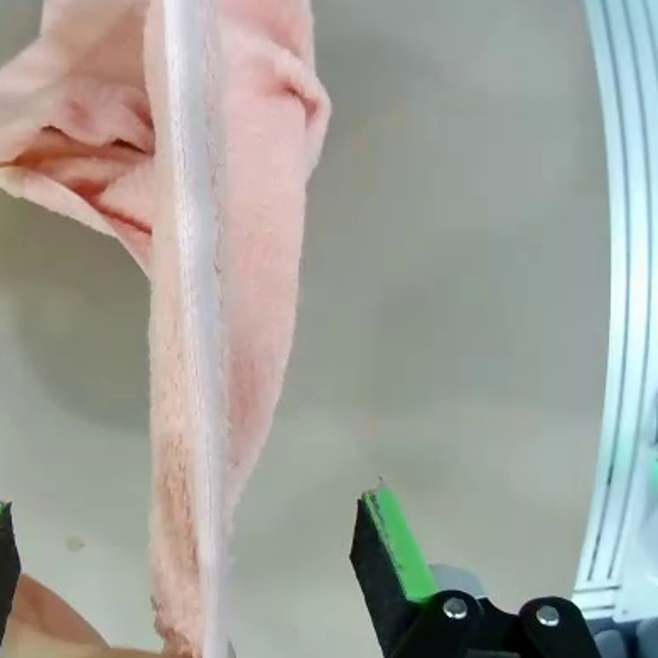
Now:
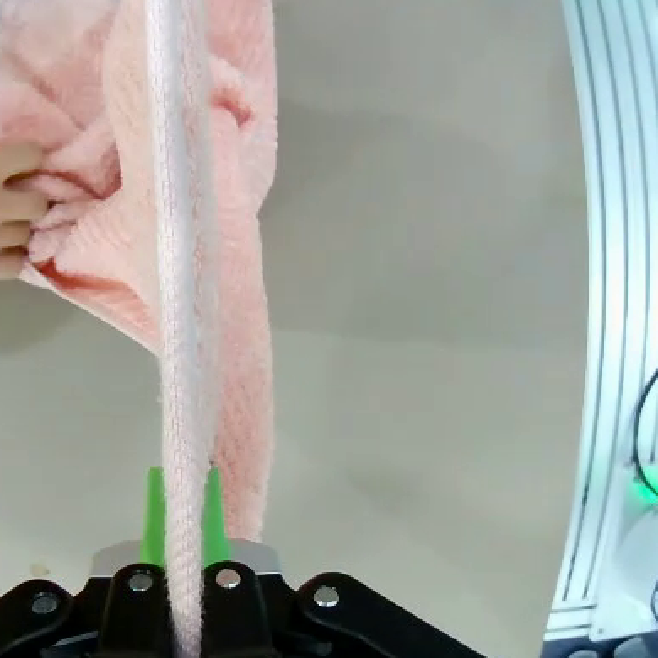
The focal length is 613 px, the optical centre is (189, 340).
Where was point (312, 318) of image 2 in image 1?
[342, 294]
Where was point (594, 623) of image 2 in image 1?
[618, 604]
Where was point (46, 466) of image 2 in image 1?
[83, 439]
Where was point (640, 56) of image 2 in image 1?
out of view
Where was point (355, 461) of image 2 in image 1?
[383, 434]
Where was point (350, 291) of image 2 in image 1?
[378, 268]
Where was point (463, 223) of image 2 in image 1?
[487, 202]
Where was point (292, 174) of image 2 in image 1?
[322, 155]
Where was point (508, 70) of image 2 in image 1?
[530, 53]
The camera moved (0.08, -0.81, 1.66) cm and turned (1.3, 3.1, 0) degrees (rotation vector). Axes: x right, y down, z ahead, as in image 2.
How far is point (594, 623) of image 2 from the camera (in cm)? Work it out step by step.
Same point in image 1: (618, 604)
Lens distortion: too large to triangulate
Depth by eye ~ 59.7 cm
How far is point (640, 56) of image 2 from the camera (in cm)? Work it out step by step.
Same point in image 1: out of view, so can't triangulate
Depth by eye ~ 49.5 cm
